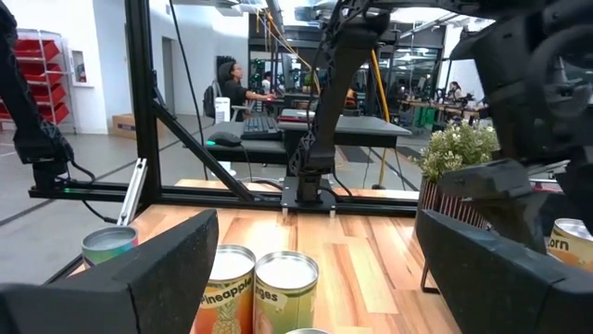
What's the planar correction from the current tool axis to the colourful label at pixel (284,309)? Reply in plain English.
=> Pointing the fingers straight at the colourful label at pixel (284,309) calls for a shift of 2.0 centimetres left and 17.6 centimetres down.
how far the can at pixel (287,270) from gripper fingers
Reply in plain English.
=> The can at pixel (287,270) is located 22.5 centimetres from the end effector's fingertips.
How deep is the colourful label at pixel (284,309) relative to the fingertips, in the gripper's pointing direction? Reply in plain English.
=> Projected onto the approach axis, the distance from the fingertips to the colourful label at pixel (284,309) comes to 12.9 centimetres.
